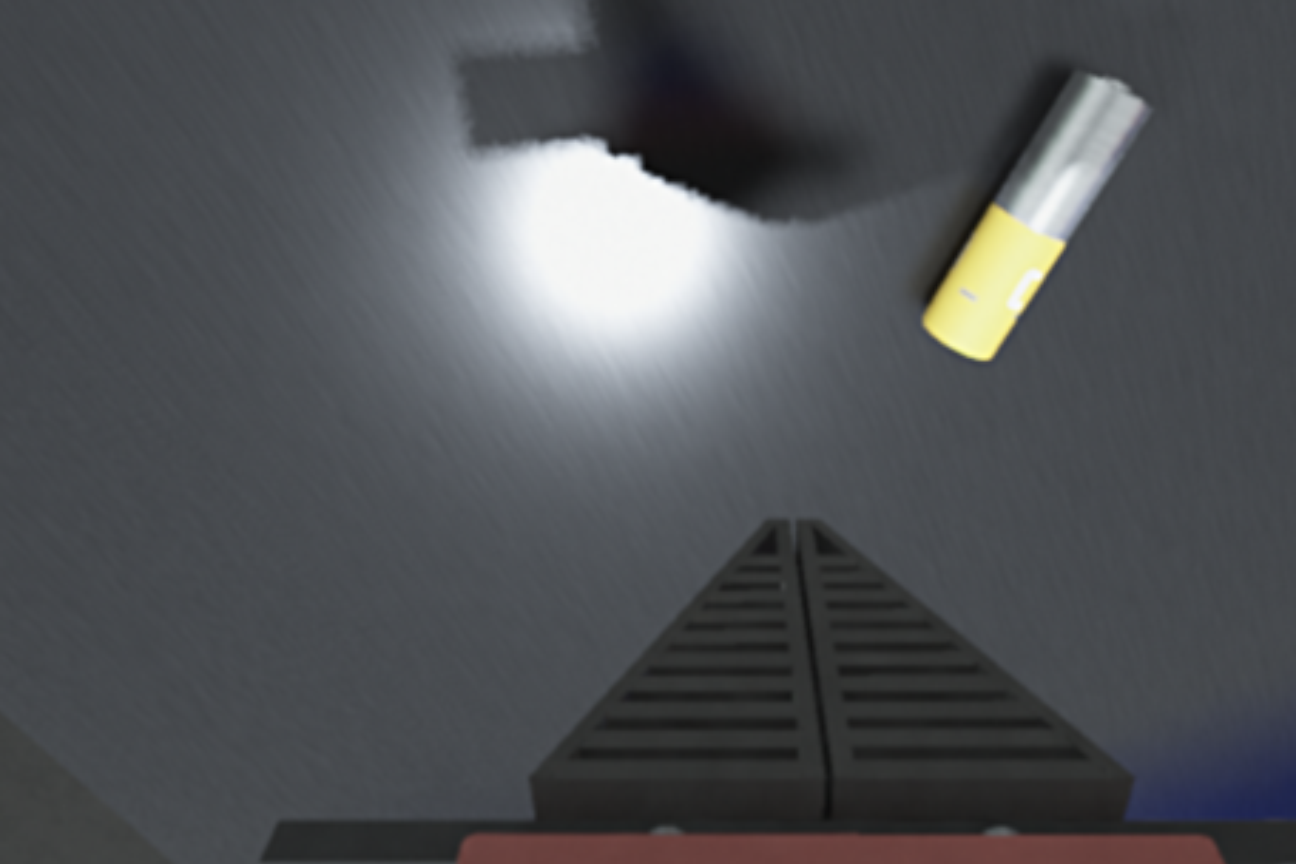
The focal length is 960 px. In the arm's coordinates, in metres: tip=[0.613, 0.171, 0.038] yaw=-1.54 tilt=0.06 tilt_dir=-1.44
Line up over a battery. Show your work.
Battery: pixel (1035, 211)
Where the gripper would land: (746, 321)
Offset right in the picture ≈ 0.062 m
Offset up in the picture ≈ 0.031 m
Picture right, in the arm's axes = (cos(yaw), sin(yaw)) = (cos(-1.54), sin(-1.54)) = (0.031, -1.000)
Picture up, in the arm's axes = (-sin(yaw), cos(yaw)) = (1.000, 0.031)
Move = offset right × picture right + offset up × picture up = 0.062 × (0.031, -1.000) + 0.031 × (1.000, 0.031) = (0.033, -0.061) m
Goal = tip + move = (0.613, 0.171) + (0.033, -0.061) = (0.646, 0.110) m
Distance to move = √(0.033² + (-0.061)²) = 0.069 m
Already lined up (within 0.02 m)? 0.069 ≥ 0.02, so no
